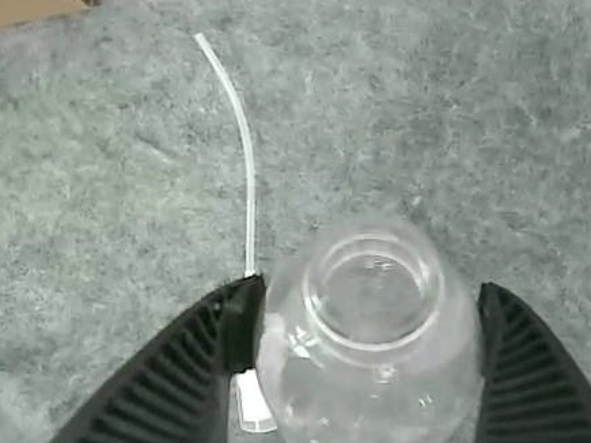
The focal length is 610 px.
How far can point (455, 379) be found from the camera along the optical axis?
0.114 meters

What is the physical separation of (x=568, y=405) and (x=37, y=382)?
21.6cm

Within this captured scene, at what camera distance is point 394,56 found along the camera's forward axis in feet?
0.753

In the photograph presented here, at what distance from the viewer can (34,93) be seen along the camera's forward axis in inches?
9.60

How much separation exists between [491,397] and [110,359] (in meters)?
0.184

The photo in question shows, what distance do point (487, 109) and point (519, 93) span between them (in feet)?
0.045

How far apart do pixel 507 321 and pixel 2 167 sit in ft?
0.676

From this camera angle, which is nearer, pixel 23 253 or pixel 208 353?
pixel 208 353

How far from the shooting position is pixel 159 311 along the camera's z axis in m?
0.246

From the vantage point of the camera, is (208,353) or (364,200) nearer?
(208,353)

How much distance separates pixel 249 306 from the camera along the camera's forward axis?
0.413 ft

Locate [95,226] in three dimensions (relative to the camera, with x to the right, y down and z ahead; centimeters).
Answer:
(-7.7, 0.2, 24.6)

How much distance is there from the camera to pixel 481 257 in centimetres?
23.3

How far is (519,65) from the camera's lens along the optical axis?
22.6cm

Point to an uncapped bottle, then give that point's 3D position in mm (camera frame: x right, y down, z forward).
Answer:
[367,364], at (13, 27, 114)

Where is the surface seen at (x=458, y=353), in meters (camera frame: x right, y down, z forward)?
(0.031, 0.025, 0.114)

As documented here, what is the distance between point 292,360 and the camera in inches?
4.70
